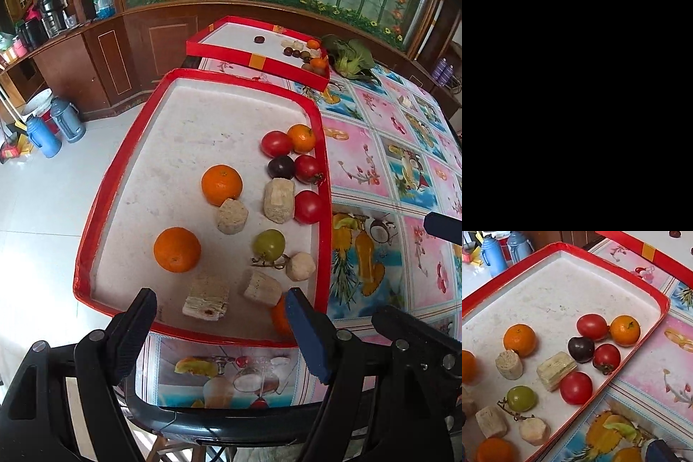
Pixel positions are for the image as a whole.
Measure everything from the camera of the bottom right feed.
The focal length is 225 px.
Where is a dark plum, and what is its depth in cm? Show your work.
Location: (580, 349)
Opposite edges: (568, 350), (594, 350)
Size in the image = 594 - 568 = 26 px
Physical size ≈ 2.7 cm
Depth = focal length * physical size / size in the image = 225 * 2.7 / 26 = 23.4 cm
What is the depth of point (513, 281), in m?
0.30
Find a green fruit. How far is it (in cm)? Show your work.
Location: (522, 399)
Opposite edges: (506, 405), (535, 392)
Size in the image = sqrt((535 - 506)^2 + (405 - 392)^2) = 32 px
Physical size ≈ 3.1 cm
Depth = focal length * physical size / size in the image = 225 * 3.1 / 32 = 21.8 cm
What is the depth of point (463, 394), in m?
0.21
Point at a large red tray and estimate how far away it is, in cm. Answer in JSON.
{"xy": [640, 288], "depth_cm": 27.0}
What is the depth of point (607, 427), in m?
0.21
